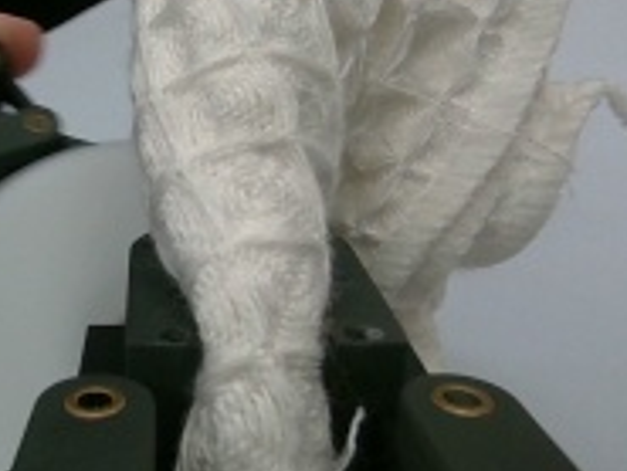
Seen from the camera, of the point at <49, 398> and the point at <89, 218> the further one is the point at <89, 218>.
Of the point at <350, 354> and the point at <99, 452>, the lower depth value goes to the point at <99, 452>.
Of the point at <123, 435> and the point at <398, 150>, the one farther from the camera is the point at <398, 150>.
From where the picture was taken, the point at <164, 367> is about 79 mm away.
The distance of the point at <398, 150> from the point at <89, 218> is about 53 mm.
